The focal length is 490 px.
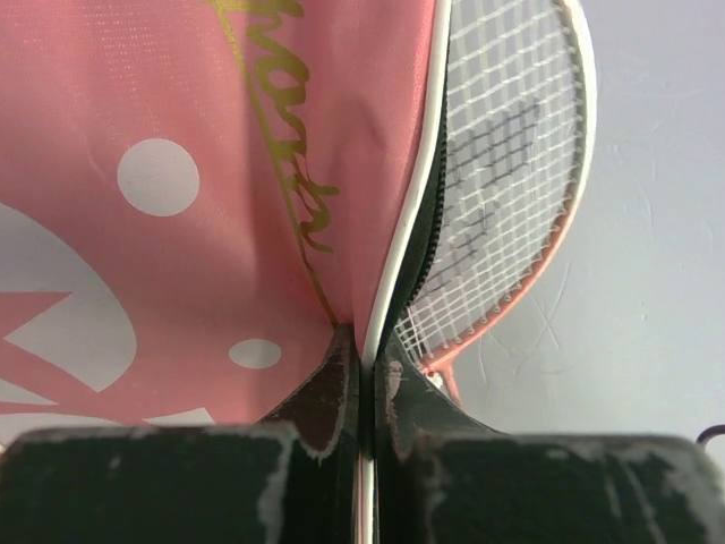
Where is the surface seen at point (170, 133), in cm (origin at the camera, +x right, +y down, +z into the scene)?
(-6.0, -4.3, 15.4)

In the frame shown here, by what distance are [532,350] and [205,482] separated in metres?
0.761

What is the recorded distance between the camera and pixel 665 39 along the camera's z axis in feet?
1.832

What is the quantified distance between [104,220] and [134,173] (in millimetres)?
19

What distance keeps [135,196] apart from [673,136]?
636mm

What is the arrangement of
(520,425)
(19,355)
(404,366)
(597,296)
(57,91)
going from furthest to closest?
(520,425) → (597,296) → (19,355) → (57,91) → (404,366)

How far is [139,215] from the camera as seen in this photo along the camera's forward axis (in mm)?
164

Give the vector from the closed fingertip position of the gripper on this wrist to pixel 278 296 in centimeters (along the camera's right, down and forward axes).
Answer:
(-3.0, -1.1, 1.6)

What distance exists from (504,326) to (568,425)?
18.7 centimetres

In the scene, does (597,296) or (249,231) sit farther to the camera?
(597,296)

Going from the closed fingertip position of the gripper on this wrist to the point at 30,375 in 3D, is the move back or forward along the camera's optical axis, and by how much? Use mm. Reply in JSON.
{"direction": "forward", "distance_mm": 21}

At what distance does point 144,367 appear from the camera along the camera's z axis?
0.173 metres

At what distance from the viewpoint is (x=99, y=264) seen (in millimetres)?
168

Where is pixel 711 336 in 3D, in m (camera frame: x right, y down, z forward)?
(0.465, 0.085, 0.632)

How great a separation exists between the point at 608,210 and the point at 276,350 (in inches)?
23.47

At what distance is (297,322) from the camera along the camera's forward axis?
16.5 cm

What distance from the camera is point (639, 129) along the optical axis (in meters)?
0.595

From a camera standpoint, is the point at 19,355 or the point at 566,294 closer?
the point at 19,355

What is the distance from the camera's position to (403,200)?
0.353ft

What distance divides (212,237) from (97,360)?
2.38 inches

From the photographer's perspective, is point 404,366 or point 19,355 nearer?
point 404,366

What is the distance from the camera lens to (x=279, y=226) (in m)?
0.160

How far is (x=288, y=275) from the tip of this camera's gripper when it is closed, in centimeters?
3.5

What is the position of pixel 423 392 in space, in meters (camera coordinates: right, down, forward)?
(0.011, 0.023, 0.091)

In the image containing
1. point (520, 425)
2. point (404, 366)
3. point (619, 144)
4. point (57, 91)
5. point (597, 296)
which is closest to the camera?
point (404, 366)

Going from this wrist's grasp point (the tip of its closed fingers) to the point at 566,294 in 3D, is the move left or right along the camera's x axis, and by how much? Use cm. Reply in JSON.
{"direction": "right", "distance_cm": 29.0}

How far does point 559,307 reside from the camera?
0.701m
